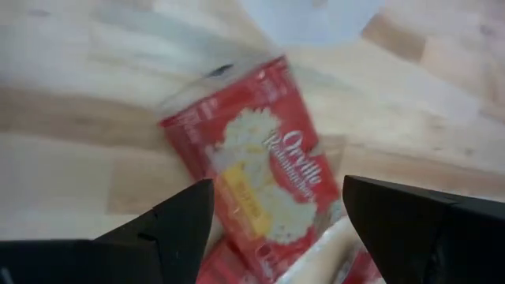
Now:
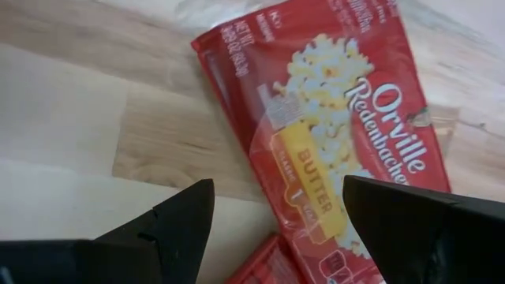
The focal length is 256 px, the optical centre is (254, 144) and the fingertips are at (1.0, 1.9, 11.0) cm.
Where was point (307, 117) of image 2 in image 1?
[239, 161]
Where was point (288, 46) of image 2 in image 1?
[223, 119]
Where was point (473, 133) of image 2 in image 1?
[356, 150]
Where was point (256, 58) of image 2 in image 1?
[202, 129]
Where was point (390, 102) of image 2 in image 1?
[294, 143]
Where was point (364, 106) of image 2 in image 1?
[277, 148]
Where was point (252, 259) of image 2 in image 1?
[209, 256]
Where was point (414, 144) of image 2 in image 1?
[313, 167]
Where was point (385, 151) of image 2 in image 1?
[293, 174]
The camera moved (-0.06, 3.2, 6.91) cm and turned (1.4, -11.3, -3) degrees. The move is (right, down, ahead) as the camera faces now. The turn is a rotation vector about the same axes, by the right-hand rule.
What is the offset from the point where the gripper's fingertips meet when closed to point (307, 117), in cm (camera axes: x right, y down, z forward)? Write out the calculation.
Match in image 1: (239, 161)
Lens distortion: small
With the camera's turn undone = (239, 161) rotated by (-1.4, 11.3, 3) degrees = (289, 168)
Shift in y = 168 - 117 = 51 px
Pixels from centre = 168 - 144 = 24 px
Depth = (focal length * move down - pixels from centre * move ahead) / shift = (256 * 3.2 - 24 * 6.91) / 51 = (819.2 - 165.84) / 51 = 653.36 / 51 = 12.8 cm
Right of the camera = (x - centre x) * depth / focal length = (307 - 254) * 12.8 / 256 = 2.7 cm
Down from the camera = (y - centre y) * depth / focal length = (117 - 144) * 12.8 / 256 = -1.4 cm
From the fingertips = (right, down, depth) - fingertips = (2.7, -1.4, 12.8) - (1.0, 1.9, 11.0) = (1.7, -3.3, 1.8) cm
Would closing now pinch that exact spot? no
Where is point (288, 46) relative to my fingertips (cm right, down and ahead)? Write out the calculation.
Match in image 1: (223, 119)
Lens distortion: small
With the camera's turn undone = (223, 119) rotated by (-1.4, 11.3, 3) degrees = (275, 125)
Shift in y = 125 - 46 = 79 px
Pixels from centre = 125 - 144 = -19 px
Depth = (focal length * move down - pixels from centre * move ahead) / shift = (256 * 3.2 - (-19) * 6.91) / 79 = (819.2 - (-131.29)) / 79 = 950.49 / 79 = 12.0 cm
Right of the camera = (x - centre x) * depth / focal length = (288 - 254) * 12.0 / 256 = 1.6 cm
Down from the camera = (y - centre y) * depth / focal length = (46 - 144) * 12.0 / 256 = -4.6 cm
From the fingertips = (right, down, depth) - fingertips = (1.6, -4.6, 12.0) - (1.0, 1.9, 11.0) = (0.6, -6.5, 1.0) cm
Would closing now pinch that exact spot? no
